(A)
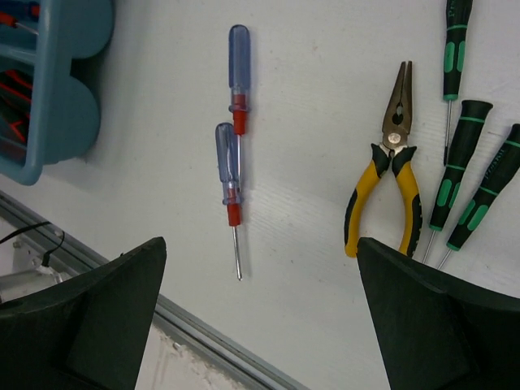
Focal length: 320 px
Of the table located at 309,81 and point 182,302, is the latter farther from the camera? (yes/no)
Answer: yes
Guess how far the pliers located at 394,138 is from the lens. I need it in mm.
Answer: It's roughly 248 millimetres from the lens.
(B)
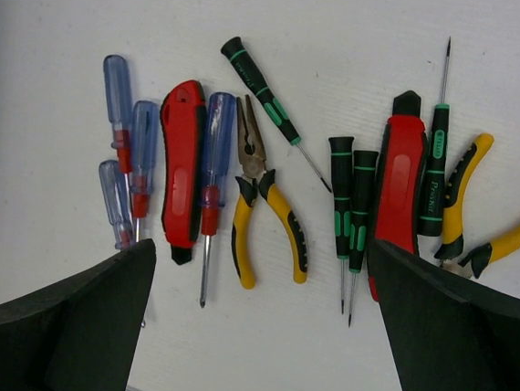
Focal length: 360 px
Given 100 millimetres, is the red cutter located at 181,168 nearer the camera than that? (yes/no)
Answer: no
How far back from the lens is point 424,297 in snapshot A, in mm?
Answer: Maybe 88 millimetres.
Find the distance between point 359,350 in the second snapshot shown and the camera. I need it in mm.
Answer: Estimated at 300 millimetres.
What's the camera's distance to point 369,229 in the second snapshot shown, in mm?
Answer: The depth is 277 millimetres.
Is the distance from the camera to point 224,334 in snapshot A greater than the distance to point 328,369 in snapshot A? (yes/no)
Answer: yes
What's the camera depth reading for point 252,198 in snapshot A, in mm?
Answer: Roughly 320 millimetres.
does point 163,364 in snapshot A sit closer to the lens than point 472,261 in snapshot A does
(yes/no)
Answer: no
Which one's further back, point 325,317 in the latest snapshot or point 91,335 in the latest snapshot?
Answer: Point 325,317 in the latest snapshot is the farther one.
